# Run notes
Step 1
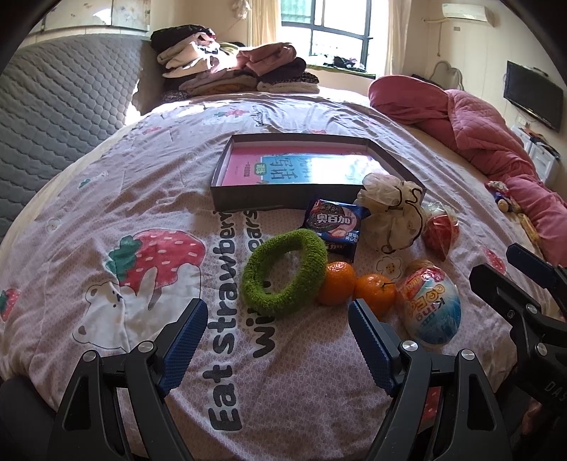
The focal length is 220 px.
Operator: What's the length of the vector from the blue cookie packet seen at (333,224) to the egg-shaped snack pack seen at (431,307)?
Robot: 4.8 inches
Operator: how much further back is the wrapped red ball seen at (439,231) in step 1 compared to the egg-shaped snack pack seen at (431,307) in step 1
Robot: 2.8 inches
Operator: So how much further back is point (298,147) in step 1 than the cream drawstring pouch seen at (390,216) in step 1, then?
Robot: 8.1 inches
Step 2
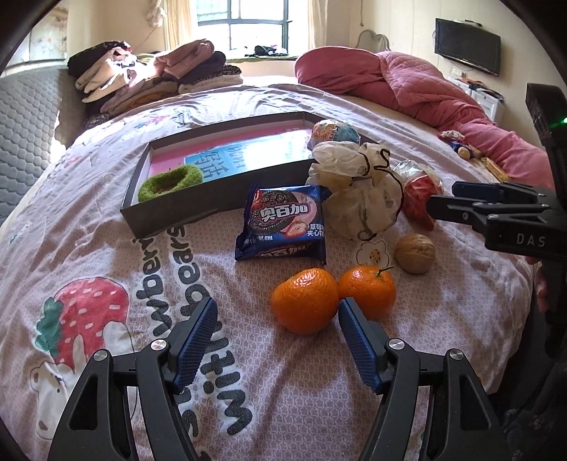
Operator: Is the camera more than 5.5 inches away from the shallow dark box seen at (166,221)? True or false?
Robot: true
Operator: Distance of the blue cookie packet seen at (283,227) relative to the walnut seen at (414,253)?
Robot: 3.9 inches
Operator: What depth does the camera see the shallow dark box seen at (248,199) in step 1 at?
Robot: 10.0 inches
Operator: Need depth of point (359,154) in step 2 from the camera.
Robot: 6.5 inches
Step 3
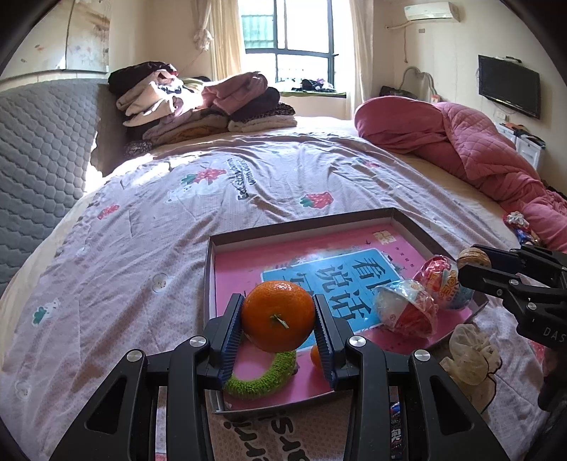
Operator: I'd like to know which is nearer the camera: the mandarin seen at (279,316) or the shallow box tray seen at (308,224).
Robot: the mandarin
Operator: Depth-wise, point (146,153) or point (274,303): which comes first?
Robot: point (274,303)
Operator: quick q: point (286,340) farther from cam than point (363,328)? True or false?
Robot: false
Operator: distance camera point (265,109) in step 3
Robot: 39.4 inches
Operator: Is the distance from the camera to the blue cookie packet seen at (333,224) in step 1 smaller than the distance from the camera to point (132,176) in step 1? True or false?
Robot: true
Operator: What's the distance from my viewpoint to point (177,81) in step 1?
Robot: 38.2 inches
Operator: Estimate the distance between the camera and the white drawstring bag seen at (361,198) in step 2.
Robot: 6.3 inches
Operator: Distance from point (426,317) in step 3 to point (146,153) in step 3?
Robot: 48.7 inches
